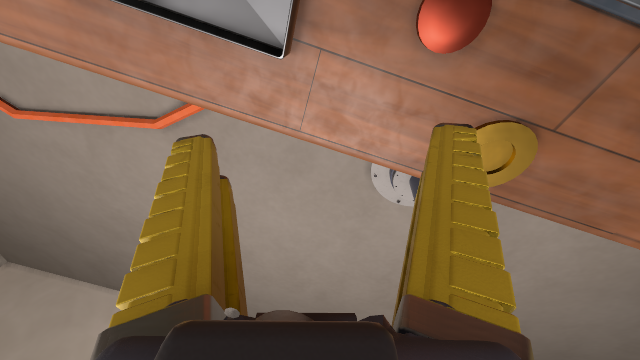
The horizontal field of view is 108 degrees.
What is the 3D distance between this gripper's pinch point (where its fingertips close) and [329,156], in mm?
1242

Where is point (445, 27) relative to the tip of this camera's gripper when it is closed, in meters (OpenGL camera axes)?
(0.134, 0.151, -0.107)

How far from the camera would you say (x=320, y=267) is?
6.776 feet

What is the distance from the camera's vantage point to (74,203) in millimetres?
1974

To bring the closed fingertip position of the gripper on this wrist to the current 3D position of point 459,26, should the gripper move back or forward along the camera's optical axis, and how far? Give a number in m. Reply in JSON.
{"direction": "forward", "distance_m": 0.105}

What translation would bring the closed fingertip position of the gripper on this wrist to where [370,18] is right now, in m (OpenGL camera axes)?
(0.058, 0.175, -0.127)

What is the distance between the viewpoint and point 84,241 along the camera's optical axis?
2.32m

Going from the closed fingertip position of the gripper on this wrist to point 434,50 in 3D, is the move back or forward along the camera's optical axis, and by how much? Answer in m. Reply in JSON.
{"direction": "forward", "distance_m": 0.127}

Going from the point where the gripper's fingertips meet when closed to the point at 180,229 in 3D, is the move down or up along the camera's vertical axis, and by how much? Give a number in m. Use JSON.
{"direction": "down", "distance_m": 0.029}

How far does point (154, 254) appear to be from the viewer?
72 millimetres

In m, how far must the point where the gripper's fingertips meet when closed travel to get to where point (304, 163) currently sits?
1.29

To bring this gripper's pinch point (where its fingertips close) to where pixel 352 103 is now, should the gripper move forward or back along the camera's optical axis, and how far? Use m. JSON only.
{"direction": "forward", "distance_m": 0.188}

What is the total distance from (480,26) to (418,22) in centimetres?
6.5

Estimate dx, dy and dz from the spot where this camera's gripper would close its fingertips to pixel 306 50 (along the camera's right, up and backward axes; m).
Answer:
(-0.018, 0.153, -0.155)

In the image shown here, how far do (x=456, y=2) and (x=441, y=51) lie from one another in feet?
0.15

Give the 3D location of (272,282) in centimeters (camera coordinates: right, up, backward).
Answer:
(-46.8, -101.1, -232.5)

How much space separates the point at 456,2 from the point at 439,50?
45mm

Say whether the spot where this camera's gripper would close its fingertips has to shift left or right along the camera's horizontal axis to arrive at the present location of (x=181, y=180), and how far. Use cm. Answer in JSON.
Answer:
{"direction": "left", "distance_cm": 6.0}

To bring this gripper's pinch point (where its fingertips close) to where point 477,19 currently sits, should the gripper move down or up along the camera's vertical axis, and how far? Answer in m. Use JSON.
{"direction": "up", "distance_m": 0.156}

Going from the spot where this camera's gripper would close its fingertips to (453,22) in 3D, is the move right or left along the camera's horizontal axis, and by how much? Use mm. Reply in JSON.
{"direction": "right", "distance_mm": 141}
